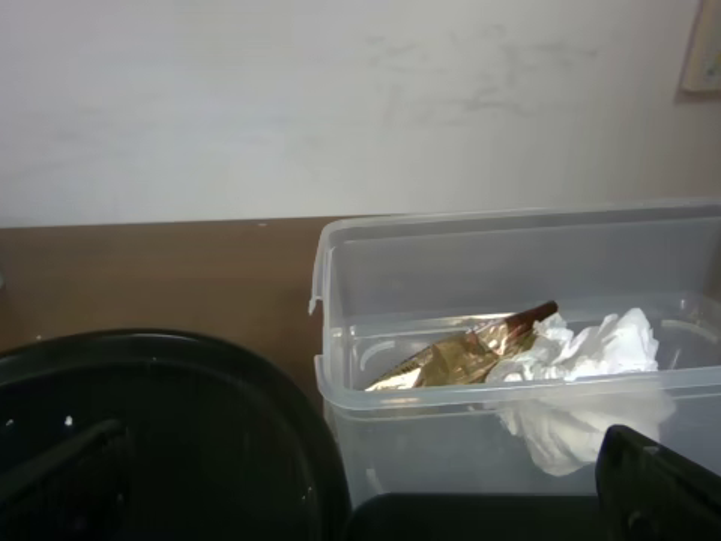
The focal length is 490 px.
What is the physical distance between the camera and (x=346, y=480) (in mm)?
262

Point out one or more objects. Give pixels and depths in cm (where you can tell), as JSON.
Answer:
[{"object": "tub", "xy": [564, 392], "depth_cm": 19.9}, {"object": "round tray", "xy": [111, 421]}]

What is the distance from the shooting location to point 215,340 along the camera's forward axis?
14.79 inches

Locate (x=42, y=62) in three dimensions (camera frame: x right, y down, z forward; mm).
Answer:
(-360, -236, 549)

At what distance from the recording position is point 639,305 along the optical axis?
15.54 inches

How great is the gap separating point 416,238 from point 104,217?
477mm

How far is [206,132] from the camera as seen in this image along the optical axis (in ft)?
1.911

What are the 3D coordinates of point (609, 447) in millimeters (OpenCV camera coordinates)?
(47, 33, 91)

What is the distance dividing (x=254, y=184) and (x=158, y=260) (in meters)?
0.151

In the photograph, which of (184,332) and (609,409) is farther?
(184,332)

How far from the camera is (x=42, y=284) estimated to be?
0.511m

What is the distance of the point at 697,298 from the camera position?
0.393m

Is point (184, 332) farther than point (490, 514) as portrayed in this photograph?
Yes

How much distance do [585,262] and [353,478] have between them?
0.245 metres

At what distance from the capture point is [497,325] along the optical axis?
0.352m

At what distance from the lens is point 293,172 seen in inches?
23.76

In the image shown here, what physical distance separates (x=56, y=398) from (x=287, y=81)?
39.1 centimetres

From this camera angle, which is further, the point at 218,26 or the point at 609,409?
the point at 218,26
